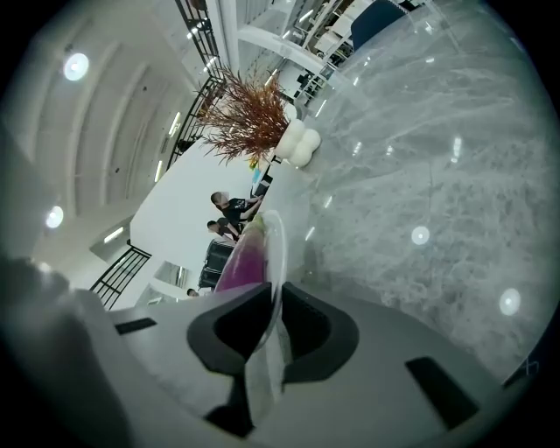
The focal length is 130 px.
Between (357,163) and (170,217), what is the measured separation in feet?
12.854

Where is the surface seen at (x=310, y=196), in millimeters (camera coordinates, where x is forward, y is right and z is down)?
(224, 54, -42)

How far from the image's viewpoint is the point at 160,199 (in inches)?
103.35

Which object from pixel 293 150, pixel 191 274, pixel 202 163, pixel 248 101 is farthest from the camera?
pixel 191 274

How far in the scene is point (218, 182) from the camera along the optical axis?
2.718 m

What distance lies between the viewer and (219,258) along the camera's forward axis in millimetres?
2800

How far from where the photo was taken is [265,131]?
0.229 m

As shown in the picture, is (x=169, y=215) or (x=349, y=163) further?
(x=169, y=215)

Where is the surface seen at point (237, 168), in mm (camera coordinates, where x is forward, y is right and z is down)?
(2682, -894, -1129)

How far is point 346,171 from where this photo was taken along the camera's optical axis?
158 millimetres

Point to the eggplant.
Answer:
[238,261]

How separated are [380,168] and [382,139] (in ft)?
0.138

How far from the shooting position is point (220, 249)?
9.423 ft

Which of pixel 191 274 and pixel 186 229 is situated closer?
pixel 186 229

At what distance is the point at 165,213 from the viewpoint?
2757 millimetres

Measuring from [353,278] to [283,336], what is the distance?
122 millimetres

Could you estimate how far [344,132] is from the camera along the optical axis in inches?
7.46

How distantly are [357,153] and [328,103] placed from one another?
0.313 m
